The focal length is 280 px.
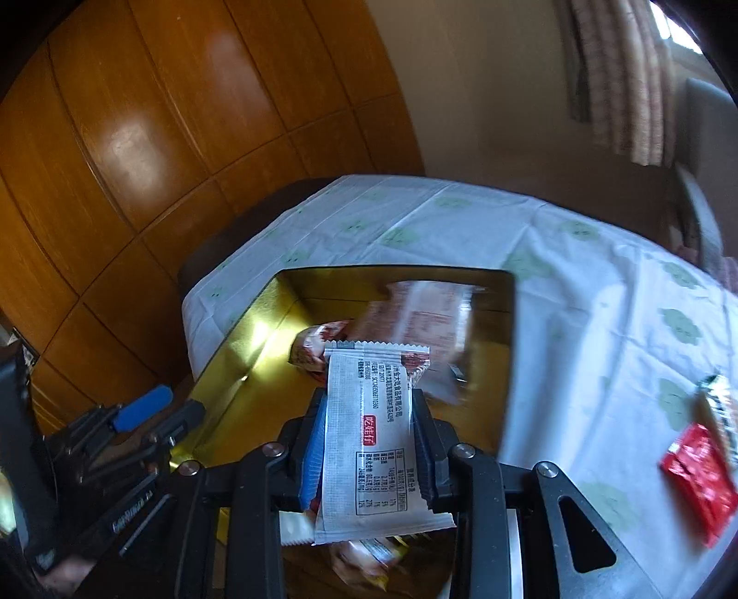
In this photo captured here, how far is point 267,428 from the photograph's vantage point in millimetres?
253

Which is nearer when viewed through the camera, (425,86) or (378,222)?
(378,222)

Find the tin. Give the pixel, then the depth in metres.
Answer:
[240, 369], 0.304 metres

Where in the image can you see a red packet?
(701, 479)

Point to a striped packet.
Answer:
(720, 406)

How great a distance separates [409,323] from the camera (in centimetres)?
20.5

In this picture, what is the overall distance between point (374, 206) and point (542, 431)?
463 millimetres

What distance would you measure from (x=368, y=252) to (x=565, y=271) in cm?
26.3

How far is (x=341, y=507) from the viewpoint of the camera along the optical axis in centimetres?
8.9

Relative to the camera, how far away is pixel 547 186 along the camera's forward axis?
1.04m

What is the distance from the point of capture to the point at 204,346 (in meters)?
0.39

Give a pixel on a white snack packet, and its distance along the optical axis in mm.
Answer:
[374,443], 102 mm

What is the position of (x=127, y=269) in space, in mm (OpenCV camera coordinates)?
(-957, -209, 817)

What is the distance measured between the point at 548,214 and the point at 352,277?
0.30 metres

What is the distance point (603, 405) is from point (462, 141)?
155.5cm

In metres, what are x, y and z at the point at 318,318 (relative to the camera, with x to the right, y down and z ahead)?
(-0.058, -0.004, 0.339)

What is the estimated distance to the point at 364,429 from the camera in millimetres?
105

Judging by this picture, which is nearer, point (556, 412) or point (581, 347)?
point (556, 412)

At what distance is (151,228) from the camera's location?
83.2 cm

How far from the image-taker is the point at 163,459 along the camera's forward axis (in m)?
0.12

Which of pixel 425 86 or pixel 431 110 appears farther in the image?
pixel 431 110
